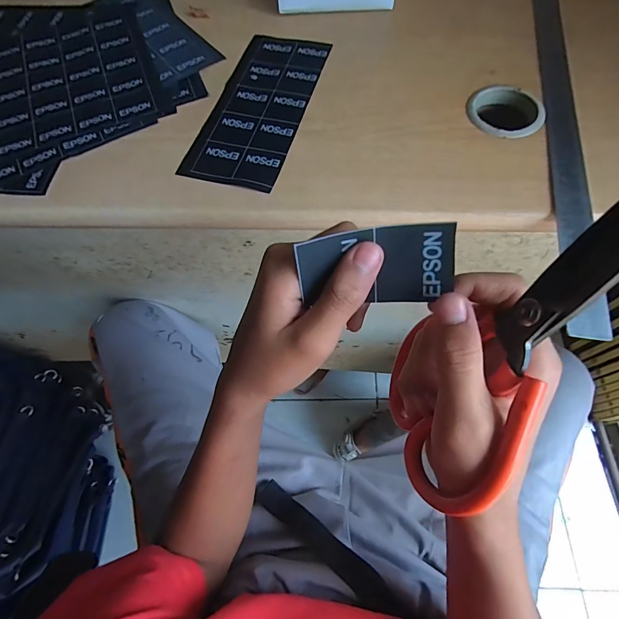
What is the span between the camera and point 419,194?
0.32 meters

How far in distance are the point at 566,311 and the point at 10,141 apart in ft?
1.57

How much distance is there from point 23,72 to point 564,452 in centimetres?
76.2

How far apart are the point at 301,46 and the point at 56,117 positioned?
264 mm

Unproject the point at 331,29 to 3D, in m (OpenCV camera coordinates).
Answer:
(0.024, -0.310, 0.414)

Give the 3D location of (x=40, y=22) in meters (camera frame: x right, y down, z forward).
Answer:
(-0.318, -0.340, 0.444)

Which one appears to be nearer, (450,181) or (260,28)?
(450,181)

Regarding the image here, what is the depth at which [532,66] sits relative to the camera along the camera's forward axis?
1.219 ft

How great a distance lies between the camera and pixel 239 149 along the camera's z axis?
349 mm

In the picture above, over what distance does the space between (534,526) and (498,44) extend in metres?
0.51

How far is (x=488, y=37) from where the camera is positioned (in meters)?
0.40

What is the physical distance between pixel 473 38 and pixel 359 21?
0.12 metres

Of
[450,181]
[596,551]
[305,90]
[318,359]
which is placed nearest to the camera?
[318,359]

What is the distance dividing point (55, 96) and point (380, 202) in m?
0.36

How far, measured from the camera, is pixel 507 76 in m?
0.37

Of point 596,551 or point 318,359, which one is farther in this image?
point 596,551

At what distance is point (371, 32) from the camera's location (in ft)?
1.33

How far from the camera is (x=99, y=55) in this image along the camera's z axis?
414 millimetres

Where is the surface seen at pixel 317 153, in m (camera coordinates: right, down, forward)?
(0.007, -0.141, 0.337)

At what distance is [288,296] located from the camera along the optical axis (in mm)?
191

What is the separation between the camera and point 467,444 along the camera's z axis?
0.546ft

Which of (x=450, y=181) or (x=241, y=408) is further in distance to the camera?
(x=450, y=181)

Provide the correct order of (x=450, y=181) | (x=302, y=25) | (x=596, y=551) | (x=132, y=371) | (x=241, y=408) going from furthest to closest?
(x=596, y=551)
(x=132, y=371)
(x=302, y=25)
(x=450, y=181)
(x=241, y=408)
